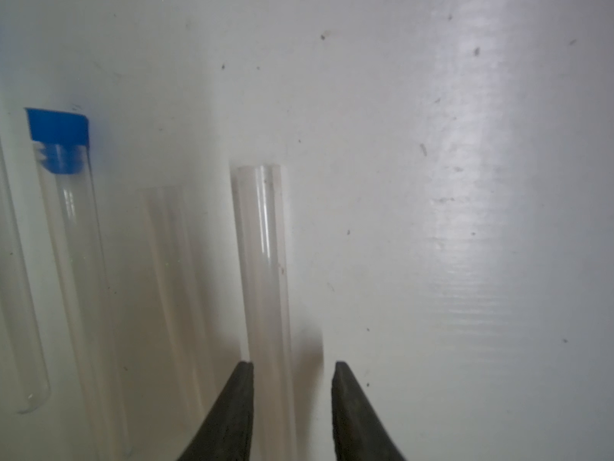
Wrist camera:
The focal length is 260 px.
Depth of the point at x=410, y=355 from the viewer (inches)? Around 4.2 in.
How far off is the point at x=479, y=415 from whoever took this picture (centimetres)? That's 11.1 cm.
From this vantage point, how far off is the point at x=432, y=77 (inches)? Approximately 3.4 in.
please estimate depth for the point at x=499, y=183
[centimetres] Around 9.2 cm.
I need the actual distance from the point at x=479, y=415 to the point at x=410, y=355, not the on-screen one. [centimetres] The distance is about 3.8 cm.
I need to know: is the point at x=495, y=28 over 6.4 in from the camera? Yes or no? No.
